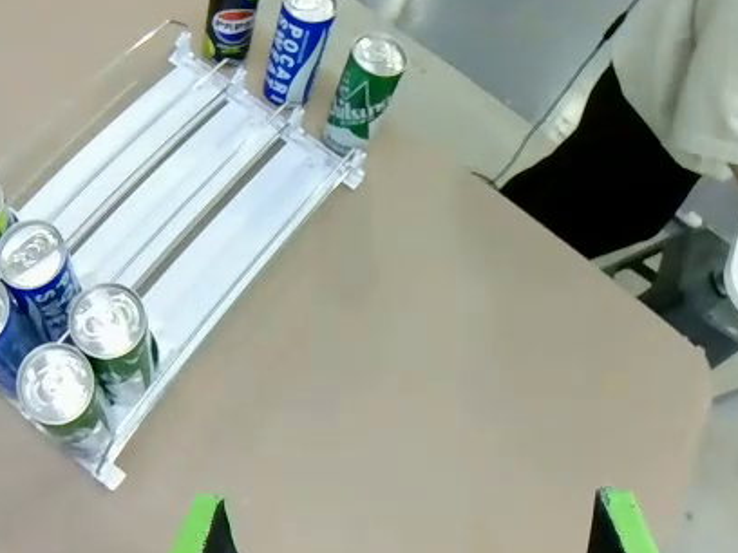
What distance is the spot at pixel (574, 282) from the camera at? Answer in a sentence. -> That's 0.676 m.
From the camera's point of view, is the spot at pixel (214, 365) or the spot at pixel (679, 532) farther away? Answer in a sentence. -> The spot at pixel (679, 532) is farther.
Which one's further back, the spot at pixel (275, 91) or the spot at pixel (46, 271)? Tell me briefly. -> The spot at pixel (275, 91), by depth.
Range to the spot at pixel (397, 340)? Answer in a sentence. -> That's 0.599 m.
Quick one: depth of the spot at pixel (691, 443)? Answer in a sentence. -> I'd say 0.640 m.
